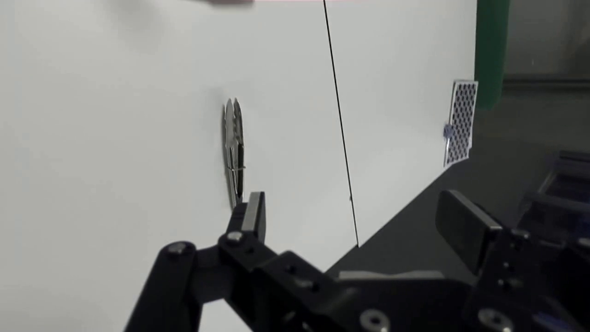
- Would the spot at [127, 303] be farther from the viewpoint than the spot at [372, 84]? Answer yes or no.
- No.
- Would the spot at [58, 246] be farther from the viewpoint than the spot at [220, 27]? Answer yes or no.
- No.
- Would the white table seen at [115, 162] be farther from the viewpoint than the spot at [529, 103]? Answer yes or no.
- No.
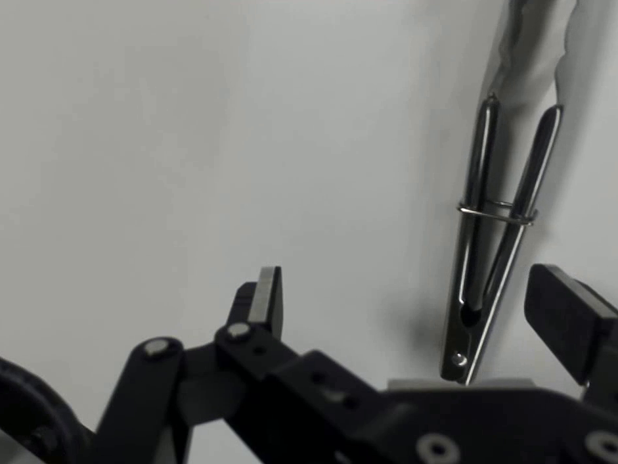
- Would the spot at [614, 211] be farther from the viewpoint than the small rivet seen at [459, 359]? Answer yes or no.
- No.
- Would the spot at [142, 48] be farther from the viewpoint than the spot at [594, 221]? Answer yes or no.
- Yes.
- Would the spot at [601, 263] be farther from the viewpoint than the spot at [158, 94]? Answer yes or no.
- No.
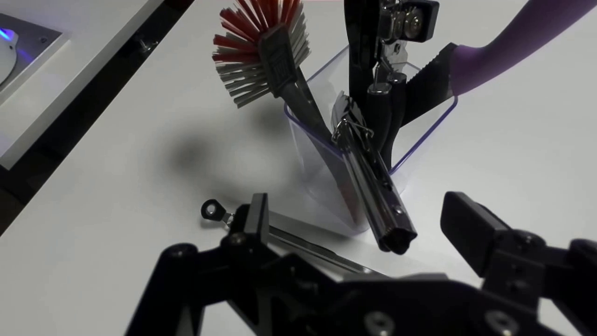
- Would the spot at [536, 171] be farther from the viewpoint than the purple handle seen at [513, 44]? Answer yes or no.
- Yes.
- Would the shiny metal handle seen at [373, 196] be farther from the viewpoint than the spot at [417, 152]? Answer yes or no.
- No.
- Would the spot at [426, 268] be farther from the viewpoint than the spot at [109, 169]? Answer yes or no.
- No.
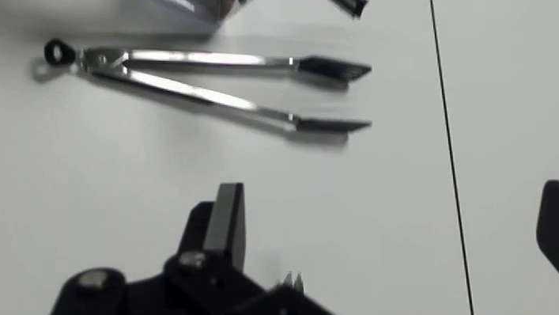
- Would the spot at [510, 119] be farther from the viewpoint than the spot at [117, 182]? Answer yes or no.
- Yes.
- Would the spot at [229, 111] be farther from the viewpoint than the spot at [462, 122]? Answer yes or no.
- No.
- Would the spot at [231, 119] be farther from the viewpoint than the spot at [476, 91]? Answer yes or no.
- No.
